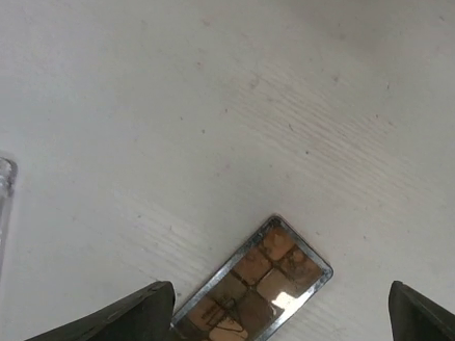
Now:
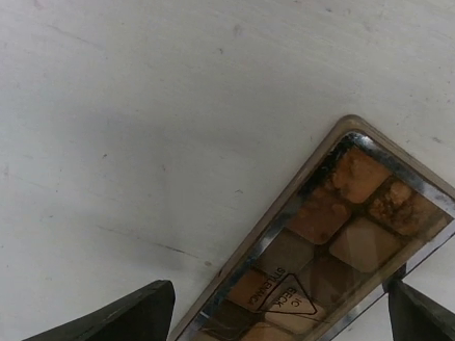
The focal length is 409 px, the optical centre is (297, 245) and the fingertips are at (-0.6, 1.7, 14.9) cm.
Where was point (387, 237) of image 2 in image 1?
[289, 283]
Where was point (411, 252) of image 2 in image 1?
[301, 293]
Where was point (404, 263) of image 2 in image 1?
[297, 301]
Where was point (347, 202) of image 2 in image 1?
[269, 258]
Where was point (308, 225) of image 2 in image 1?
[246, 270]
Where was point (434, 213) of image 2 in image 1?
[315, 271]
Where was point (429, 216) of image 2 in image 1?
[312, 273]
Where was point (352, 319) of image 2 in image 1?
[264, 340]
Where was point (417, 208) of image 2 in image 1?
[306, 267]
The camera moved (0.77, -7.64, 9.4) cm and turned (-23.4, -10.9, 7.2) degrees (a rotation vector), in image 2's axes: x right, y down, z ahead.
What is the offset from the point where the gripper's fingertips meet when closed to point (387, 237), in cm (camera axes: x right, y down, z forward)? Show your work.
Same point in image 1: (289, 283)
Lens distortion: small
Corrected for the turn = (289, 283) rotated by (23.4, 10.9, -7.2) degrees = (364, 106)
Disparity in y = 106 - 237 = -131 px
Pixels from centre = 106 - 245 = -139 px
Depth = (focal length · move down - pixels from centre · move ahead) / disparity = (409 · (-7.64) - (-139) · 9.4) / (-131) = (-3124.76 - (-1306.6)) / (-131) = -1818.16 / (-131) = 13.9 cm
Right of the camera = (x - centre x) · depth / focal length = (387 - 297) · 13.9 / 409 = 3.1 cm
Down from the camera = (y - centre y) · depth / focal length = (237 - 245) · 13.9 / 409 = -0.3 cm
Offset = (right, down, depth) - fingertips = (3.1, -0.3, 13.9) - (-0.6, 1.7, 14.9) = (3.7, -2.0, -1.0) cm
Between the fingers? no
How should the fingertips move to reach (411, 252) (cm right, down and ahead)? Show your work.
Same point in image 1: (301, 293)
Lens distortion: small
Corrected for the turn = (301, 293) rotated by (23.4, 10.9, -7.2) degrees = (378, 115)
Disparity in y = 115 - 252 = -137 px
Pixels from centre = 115 - 245 = -130 px
Depth = (focal length · move down - pixels from centre · move ahead) / disparity = (409 · (-7.64) - (-130) · 9.4) / (-137) = (-3124.76 - (-1222)) / (-137) = -1902.76 / (-137) = 13.9 cm
Right of the camera = (x - centre x) · depth / focal length = (411 - 297) · 13.9 / 409 = 3.9 cm
Down from the camera = (y - centre y) · depth / focal length = (252 - 245) · 13.9 / 409 = 0.2 cm
Offset = (right, down, depth) - fingertips = (3.9, 0.2, 13.9) - (-0.6, 1.7, 14.9) = (4.5, -1.5, -1.0) cm
Between the fingers? maybe
